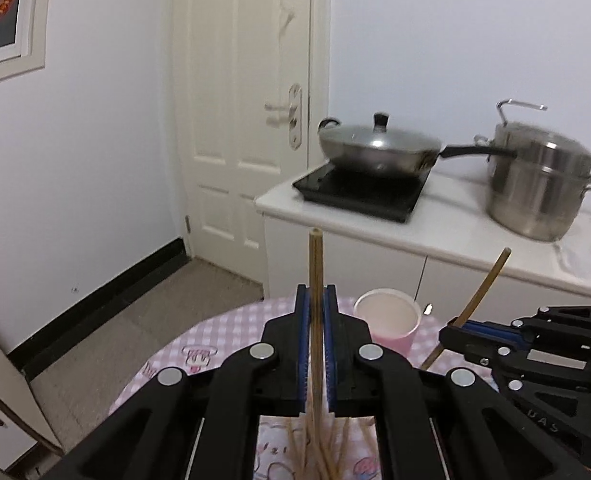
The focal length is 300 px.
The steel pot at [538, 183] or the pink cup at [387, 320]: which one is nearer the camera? The pink cup
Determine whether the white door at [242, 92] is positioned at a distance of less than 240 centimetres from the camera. Yep
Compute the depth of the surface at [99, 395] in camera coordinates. Around 95.5 centimetres
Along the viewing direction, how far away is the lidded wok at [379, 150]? Around 58.7 centimetres
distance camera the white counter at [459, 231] Around 56.4 centimetres
